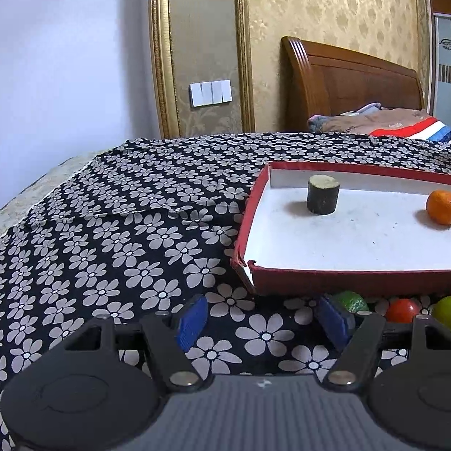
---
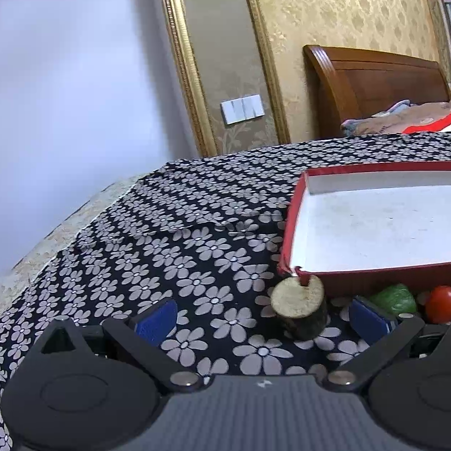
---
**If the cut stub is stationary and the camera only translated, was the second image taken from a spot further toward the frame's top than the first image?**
yes

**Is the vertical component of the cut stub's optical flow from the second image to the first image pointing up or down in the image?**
up

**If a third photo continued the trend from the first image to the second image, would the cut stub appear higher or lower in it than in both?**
lower

